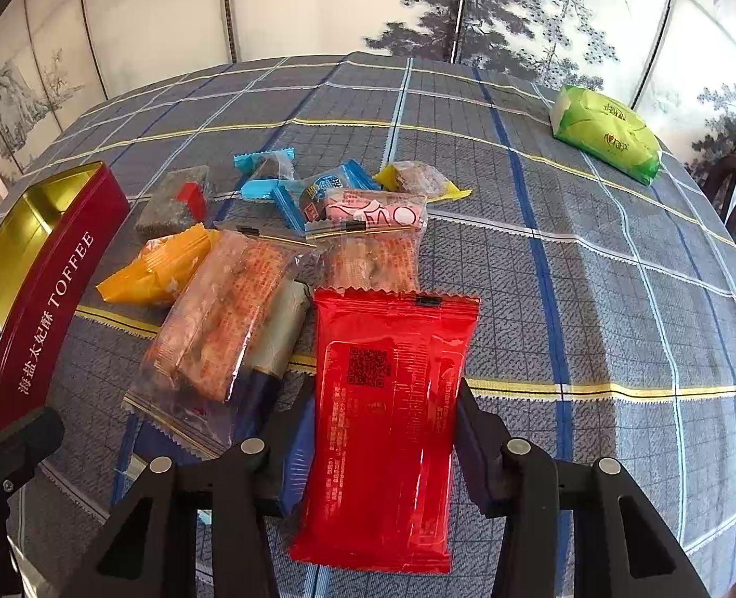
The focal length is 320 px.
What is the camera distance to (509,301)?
16.1 cm

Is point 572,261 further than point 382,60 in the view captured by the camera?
No

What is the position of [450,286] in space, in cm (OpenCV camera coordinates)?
(4.3, -0.7, 16.5)

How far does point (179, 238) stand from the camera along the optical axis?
138mm

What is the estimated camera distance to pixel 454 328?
0.345 feet

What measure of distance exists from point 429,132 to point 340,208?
160 mm

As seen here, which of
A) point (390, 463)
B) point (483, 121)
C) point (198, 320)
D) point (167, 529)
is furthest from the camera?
point (483, 121)

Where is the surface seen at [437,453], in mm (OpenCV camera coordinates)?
(22, 50, 93)

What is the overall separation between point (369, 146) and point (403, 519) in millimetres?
248

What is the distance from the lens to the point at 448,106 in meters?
0.295

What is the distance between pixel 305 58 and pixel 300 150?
322 mm

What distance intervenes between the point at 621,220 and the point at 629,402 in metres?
0.169

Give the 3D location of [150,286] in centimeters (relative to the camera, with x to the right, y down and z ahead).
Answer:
(-10.9, -0.6, 13.4)

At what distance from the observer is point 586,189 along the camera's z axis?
0.225 metres

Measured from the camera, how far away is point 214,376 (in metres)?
0.106

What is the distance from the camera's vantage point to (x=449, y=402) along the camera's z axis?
3.90 inches

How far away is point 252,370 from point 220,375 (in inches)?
0.67

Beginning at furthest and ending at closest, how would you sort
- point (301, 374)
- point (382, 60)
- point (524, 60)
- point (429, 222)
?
point (524, 60)
point (382, 60)
point (429, 222)
point (301, 374)

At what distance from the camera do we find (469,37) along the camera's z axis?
1.477 ft

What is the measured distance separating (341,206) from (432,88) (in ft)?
0.945

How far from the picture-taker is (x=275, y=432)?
8.2 centimetres

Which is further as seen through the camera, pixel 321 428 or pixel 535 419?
pixel 535 419

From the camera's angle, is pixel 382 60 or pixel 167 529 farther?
pixel 382 60
